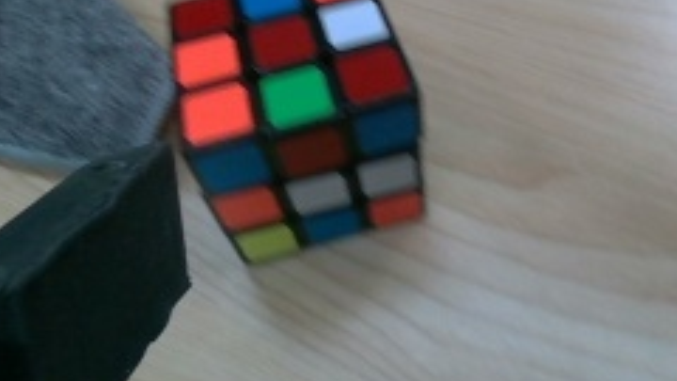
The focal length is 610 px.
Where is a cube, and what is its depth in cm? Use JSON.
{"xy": [303, 105], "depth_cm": 14.0}
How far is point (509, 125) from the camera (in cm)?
20.4
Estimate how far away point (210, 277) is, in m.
0.177
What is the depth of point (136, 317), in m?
0.076
